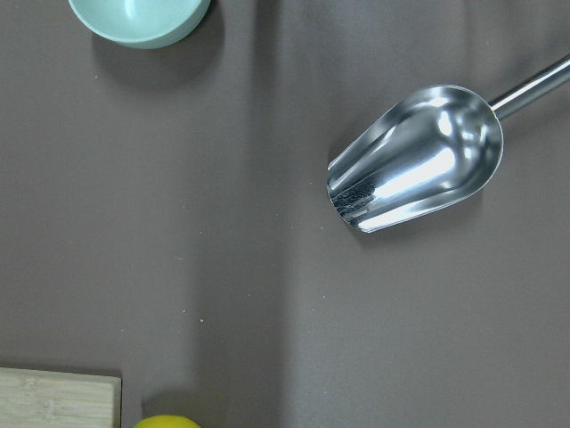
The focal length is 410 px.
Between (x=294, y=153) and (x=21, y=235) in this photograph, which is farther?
(x=21, y=235)

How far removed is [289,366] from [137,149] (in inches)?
10.03

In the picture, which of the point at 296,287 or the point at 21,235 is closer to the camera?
the point at 296,287

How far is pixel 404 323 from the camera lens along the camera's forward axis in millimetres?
373

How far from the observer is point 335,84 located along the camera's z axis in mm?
387

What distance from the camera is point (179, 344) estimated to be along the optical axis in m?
0.393

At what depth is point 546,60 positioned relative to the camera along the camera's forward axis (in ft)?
1.208

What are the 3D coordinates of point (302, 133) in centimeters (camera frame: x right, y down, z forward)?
(1.5, -7.5, 38.9)

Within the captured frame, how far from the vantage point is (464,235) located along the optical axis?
0.370 m

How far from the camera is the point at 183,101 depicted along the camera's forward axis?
15.82 inches

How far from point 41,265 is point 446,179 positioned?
392 millimetres

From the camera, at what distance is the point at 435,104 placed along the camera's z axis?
0.345 m

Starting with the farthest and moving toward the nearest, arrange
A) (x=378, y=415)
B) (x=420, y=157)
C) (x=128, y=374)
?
(x=128, y=374) > (x=378, y=415) > (x=420, y=157)

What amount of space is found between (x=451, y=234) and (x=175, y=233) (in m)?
0.257

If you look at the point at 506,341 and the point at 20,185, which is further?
the point at 20,185

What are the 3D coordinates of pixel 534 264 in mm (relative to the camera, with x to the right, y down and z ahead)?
(219, 46, 363)

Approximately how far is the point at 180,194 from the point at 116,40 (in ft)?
0.479

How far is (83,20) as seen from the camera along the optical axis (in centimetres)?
35.9

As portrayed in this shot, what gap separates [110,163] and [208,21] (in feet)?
0.555

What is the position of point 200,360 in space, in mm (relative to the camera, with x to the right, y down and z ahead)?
(-81, 140, 390)

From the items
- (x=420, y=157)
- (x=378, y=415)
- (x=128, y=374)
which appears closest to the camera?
(x=420, y=157)

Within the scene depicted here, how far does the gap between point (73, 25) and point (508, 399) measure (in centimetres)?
54.6

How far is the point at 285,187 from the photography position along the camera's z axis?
0.388m
